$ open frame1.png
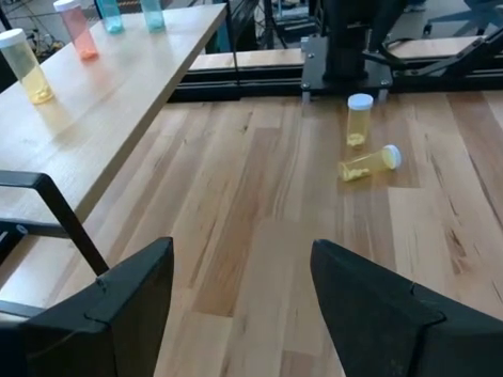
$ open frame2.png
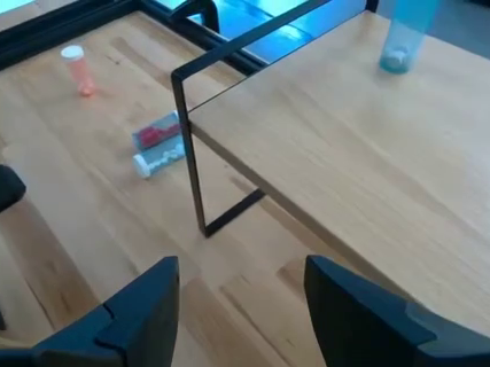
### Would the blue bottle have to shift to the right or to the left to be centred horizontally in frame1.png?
Right.

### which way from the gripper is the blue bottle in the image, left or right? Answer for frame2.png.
Right.

